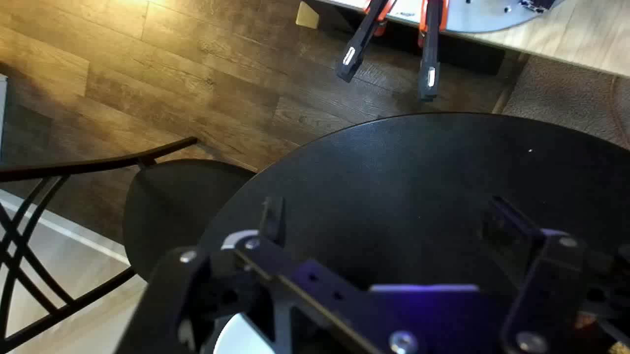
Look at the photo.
distance from camera to point (151, 20) = 141 cm
point (260, 184) camera range = 63 cm
point (65, 304)/point (268, 46) farther from lens = Point (268, 46)
distance camera to point (99, 68) = 152 cm
point (308, 117) z-depth = 137 cm
estimated depth of point (549, 200) = 53 cm
real distance point (151, 20) to point (260, 184) = 114 cm
